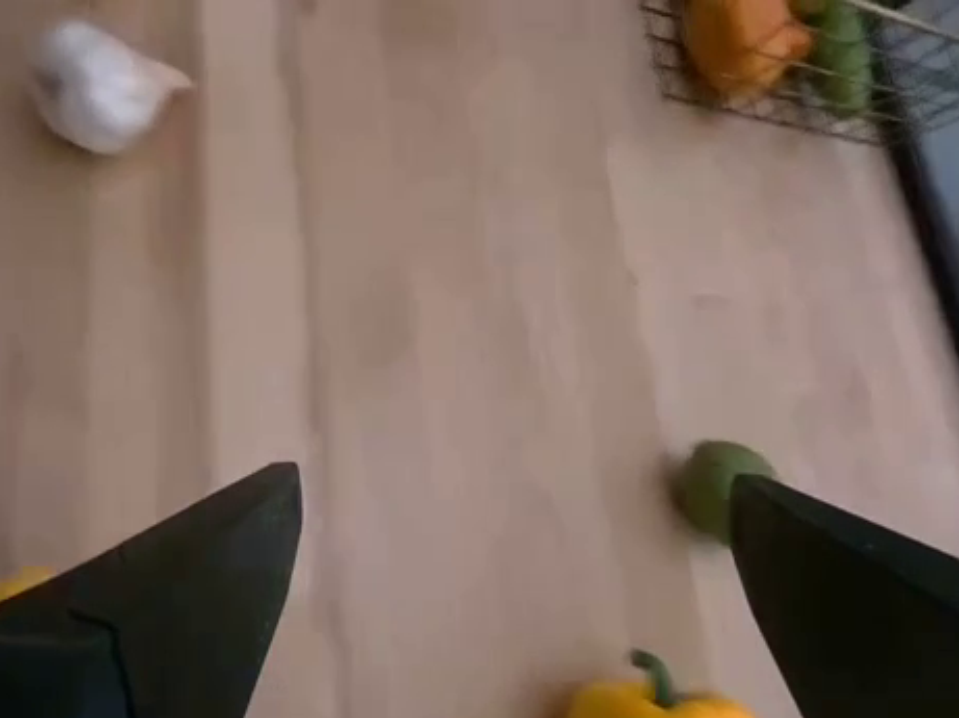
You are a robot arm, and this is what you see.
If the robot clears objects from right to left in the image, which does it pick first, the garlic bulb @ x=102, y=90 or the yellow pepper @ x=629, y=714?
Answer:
The yellow pepper
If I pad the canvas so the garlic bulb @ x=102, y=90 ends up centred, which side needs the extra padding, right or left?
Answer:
Left
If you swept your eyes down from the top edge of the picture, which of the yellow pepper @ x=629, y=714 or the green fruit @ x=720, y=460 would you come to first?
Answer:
The green fruit
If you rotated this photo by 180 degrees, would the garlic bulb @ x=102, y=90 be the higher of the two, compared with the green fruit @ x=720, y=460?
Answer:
No
